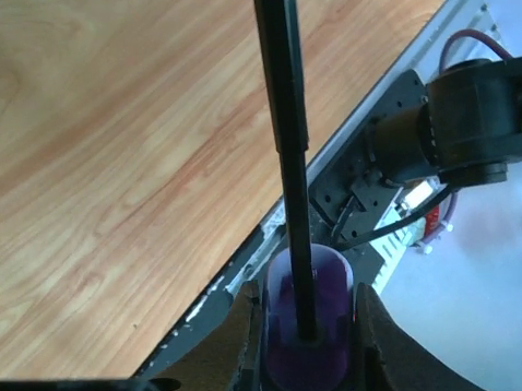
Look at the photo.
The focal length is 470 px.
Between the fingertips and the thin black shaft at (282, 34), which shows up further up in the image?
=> The thin black shaft at (282, 34).
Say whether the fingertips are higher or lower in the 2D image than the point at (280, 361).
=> Higher.
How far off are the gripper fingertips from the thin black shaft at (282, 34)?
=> About 9 centimeters.
